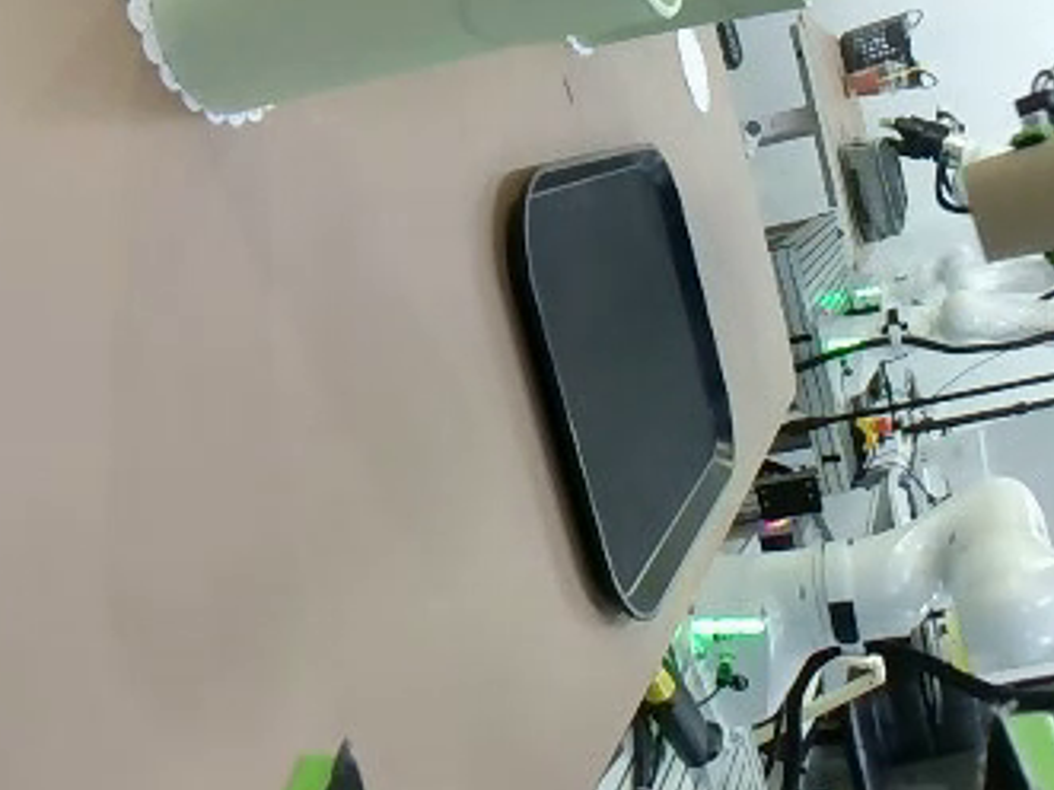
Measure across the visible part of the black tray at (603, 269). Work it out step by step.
Physical span ≈ 27.9 cm
Edges: (577, 159), (677, 571)
Apparent span = √((677 − 577)² + (571 − 159)²) = 424 px
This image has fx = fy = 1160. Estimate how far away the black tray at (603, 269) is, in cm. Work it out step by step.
Distance = focal length × physical span ÷ apparent span = 1160 × 27.9 ÷ 424 = 76.3 cm
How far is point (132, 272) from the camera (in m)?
0.31
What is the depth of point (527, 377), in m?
0.60
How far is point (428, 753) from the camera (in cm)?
41.7
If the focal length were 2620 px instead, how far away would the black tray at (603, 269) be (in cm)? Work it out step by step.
Distance = focal length × physical span ÷ apparent span = 2620 × 27.9 ÷ 424 = 172.4 cm
